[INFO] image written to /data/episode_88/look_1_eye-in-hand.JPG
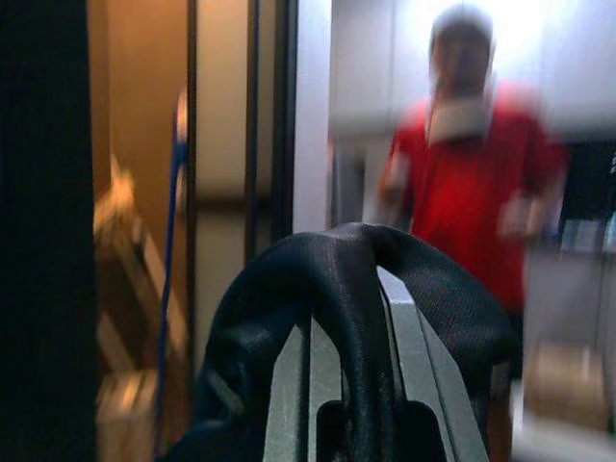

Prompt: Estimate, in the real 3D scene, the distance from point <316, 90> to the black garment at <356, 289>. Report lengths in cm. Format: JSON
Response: {"estimate_cm": 115.0}

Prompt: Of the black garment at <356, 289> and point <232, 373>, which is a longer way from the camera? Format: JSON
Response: {"estimate": "point <232, 373>"}

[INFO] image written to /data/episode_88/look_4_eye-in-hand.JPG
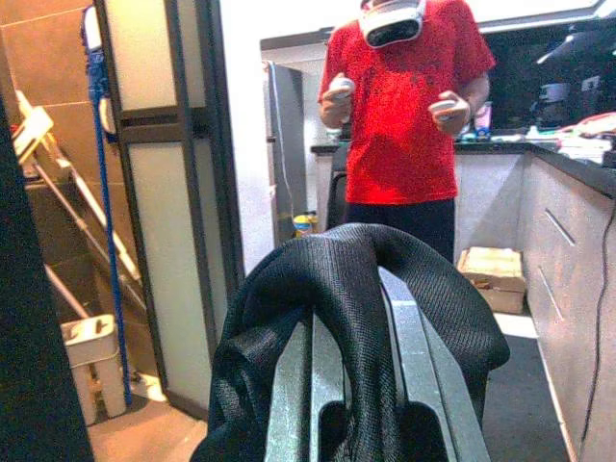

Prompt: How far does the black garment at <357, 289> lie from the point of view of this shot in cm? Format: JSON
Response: {"estimate_cm": 8.5}

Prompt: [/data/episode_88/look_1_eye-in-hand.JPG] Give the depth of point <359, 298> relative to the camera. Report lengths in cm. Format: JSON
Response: {"estimate_cm": 8.3}

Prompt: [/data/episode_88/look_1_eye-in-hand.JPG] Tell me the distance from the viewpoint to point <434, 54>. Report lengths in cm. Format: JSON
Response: {"estimate_cm": 104.9}

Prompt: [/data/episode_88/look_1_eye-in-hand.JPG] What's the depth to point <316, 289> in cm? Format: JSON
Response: {"estimate_cm": 8.8}

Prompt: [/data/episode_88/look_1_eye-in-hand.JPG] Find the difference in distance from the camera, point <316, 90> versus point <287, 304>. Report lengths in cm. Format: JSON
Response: {"estimate_cm": 105.3}

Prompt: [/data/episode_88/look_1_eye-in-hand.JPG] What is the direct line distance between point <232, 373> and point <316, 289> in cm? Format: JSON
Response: {"estimate_cm": 4.0}

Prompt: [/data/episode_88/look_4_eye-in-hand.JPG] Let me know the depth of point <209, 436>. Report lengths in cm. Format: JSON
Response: {"estimate_cm": 11.4}

